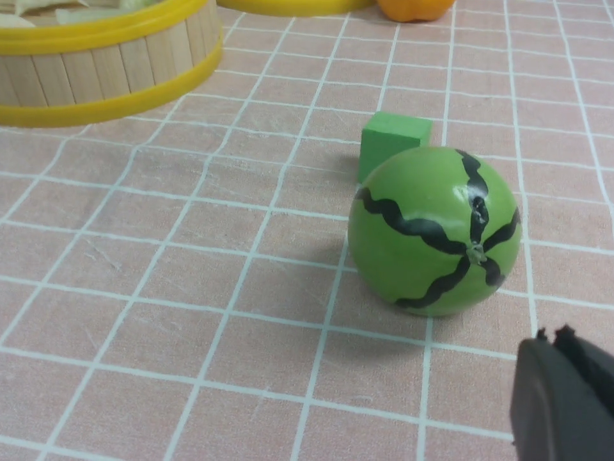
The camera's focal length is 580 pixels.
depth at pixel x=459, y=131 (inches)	16
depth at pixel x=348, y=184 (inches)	14
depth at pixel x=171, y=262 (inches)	12
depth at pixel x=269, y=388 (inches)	10
